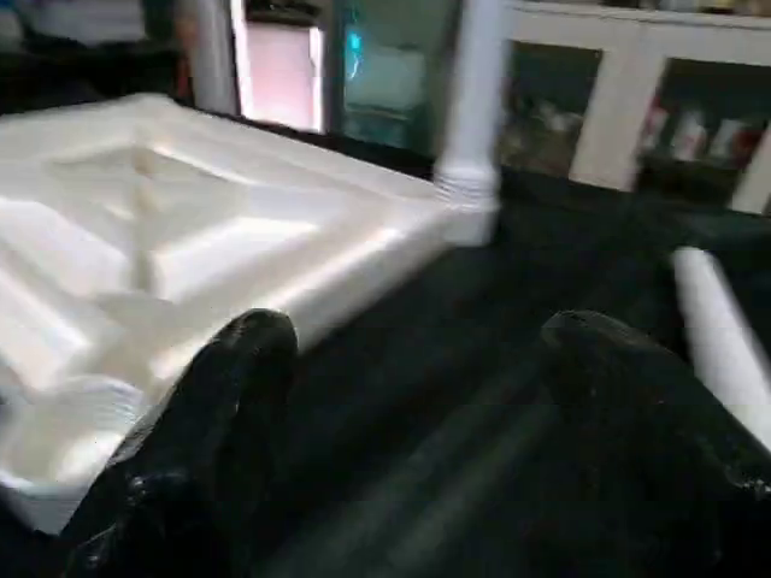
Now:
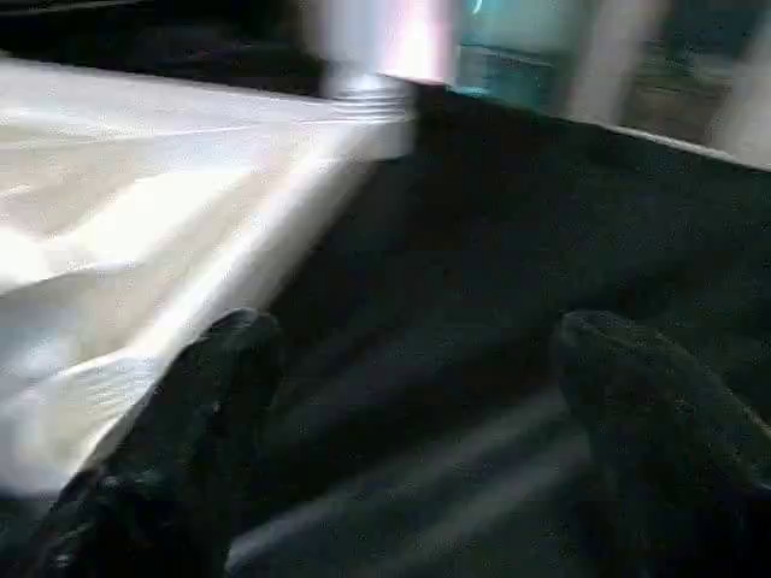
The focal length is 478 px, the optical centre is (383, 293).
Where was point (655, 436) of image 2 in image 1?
on the gripper
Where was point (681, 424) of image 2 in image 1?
on the gripper
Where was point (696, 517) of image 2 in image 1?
on the gripper
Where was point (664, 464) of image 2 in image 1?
on the gripper
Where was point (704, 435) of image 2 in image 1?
on the gripper
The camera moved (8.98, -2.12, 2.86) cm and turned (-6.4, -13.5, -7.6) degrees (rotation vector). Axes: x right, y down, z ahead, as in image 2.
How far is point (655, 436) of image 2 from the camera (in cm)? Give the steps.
In image 1: it moves with the camera, so can't triangulate
Estimated depth ≈ 6.8 cm
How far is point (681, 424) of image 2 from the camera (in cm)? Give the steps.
In image 1: it moves with the camera, so can't triangulate
Estimated depth ≈ 6.3 cm
